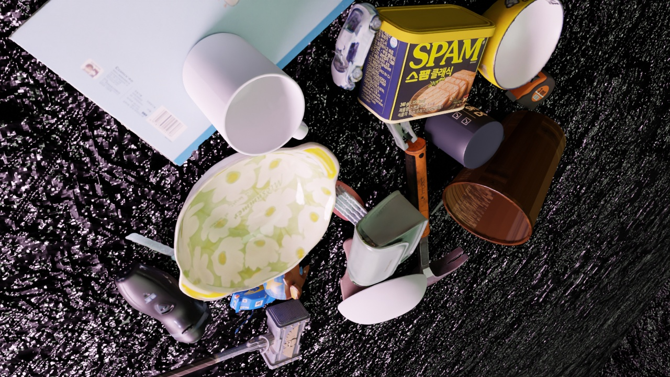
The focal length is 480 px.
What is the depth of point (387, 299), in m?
0.737
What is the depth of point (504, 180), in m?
0.644
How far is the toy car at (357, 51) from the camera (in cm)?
49.7
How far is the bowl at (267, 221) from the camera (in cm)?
53.6
